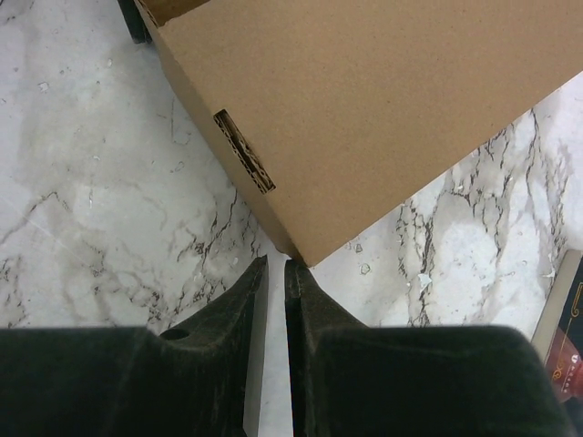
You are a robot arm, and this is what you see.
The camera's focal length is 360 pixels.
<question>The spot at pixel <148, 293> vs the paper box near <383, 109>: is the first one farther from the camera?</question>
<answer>yes</answer>
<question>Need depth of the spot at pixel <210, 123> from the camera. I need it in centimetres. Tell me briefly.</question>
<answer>12.3 centimeters.</answer>
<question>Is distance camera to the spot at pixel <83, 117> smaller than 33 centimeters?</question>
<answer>yes</answer>
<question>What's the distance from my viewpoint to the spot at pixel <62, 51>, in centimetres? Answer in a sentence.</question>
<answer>The camera is 15.0 centimeters from the spot at pixel <62, 51>.</answer>
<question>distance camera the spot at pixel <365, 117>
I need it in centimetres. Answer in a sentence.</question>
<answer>It's about 12.6 centimeters away.</answer>
